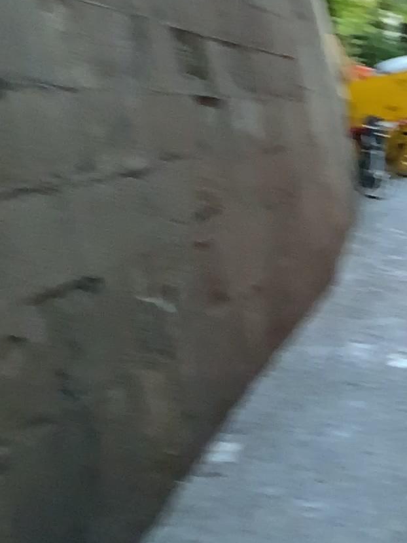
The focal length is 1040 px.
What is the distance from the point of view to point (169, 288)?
11.4 feet

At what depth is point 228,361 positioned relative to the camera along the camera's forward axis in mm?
4100

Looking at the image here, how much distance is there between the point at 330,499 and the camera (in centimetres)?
328

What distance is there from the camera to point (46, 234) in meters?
2.81

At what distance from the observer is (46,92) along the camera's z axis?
291 cm

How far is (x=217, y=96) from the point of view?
14.1ft

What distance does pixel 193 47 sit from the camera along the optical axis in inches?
160

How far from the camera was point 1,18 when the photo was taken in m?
2.78
